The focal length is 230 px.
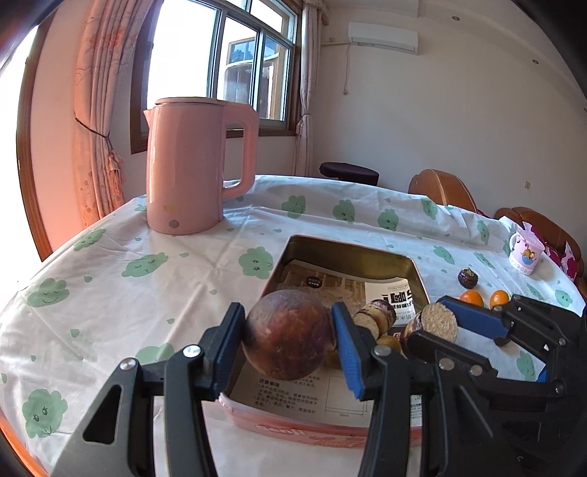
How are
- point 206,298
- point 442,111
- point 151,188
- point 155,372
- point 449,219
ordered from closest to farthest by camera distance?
point 155,372 → point 206,298 → point 151,188 → point 449,219 → point 442,111

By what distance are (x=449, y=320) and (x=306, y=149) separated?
2365 mm

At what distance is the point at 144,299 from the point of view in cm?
20.1

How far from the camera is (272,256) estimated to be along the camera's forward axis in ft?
0.971

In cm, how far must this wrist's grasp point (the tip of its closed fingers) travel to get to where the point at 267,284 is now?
5.1

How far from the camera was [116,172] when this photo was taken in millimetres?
618

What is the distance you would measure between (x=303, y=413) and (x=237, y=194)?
33.7cm

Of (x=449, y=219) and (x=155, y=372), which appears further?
(x=449, y=219)

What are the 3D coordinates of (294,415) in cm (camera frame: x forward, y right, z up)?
(12.4, 0.5, -11.3)

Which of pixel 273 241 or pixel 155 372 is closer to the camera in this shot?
pixel 155 372

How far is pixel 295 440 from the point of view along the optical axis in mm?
105

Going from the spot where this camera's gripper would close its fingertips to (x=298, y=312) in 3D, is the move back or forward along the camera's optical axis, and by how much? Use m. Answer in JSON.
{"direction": "back", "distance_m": 0.030}

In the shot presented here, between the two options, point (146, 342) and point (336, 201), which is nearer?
point (146, 342)

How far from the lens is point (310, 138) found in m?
2.157

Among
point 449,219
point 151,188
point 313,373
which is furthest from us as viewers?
point 449,219

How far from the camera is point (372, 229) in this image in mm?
393

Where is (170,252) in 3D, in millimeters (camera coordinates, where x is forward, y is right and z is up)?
(281, -161, -1)

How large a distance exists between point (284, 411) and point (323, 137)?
8.709 feet

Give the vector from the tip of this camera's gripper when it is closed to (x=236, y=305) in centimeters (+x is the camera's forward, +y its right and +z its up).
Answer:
(-2.1, -2.6, 0.7)

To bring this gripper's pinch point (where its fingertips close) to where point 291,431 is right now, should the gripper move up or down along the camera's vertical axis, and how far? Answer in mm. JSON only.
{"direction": "down", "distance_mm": 65}

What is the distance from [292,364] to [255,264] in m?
0.192

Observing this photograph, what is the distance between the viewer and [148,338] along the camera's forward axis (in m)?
0.162

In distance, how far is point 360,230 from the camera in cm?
38.8

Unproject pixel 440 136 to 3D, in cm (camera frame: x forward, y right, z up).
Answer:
(179.4, 168.1, 126.0)

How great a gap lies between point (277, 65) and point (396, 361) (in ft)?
8.055

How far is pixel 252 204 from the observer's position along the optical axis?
1.368 feet

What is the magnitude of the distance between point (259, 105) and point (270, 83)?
1.024 feet
